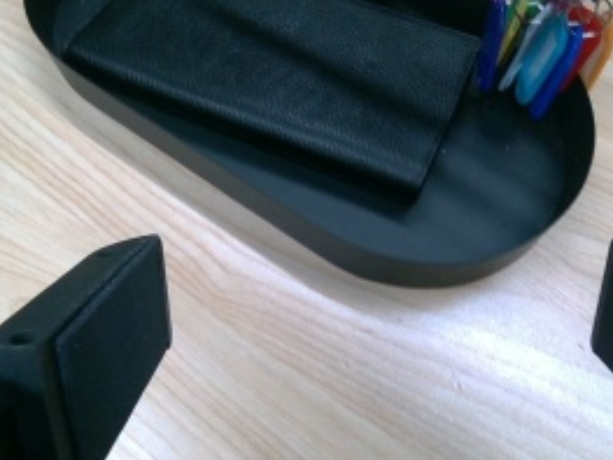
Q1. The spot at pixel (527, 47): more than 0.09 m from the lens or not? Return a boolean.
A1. true

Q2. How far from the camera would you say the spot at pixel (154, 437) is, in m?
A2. 0.196 m

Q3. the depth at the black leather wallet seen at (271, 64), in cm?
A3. 25.0 cm

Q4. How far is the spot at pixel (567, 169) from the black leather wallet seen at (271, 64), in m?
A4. 0.153 m

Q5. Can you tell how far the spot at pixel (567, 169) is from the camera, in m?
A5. 0.239 m

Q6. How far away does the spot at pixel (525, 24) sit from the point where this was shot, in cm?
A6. 22.1 cm

